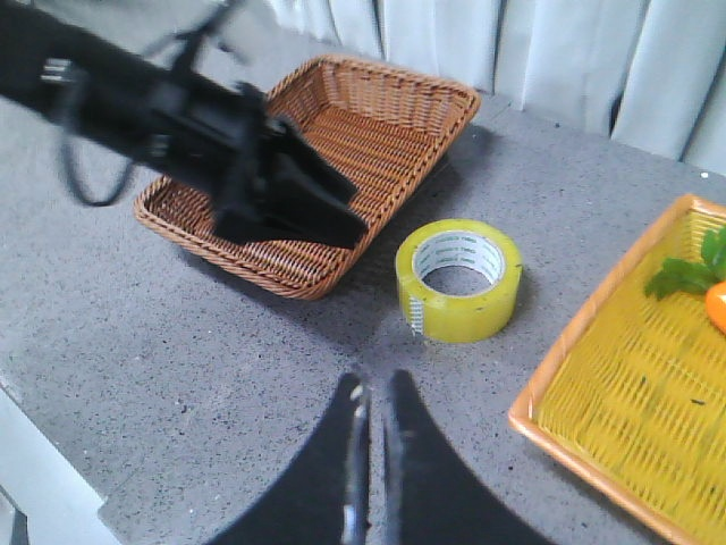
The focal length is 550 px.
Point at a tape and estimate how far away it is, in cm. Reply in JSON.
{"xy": [459, 308], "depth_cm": 46.6}
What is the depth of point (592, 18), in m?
0.57
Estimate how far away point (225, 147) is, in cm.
31.0
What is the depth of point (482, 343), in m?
0.49
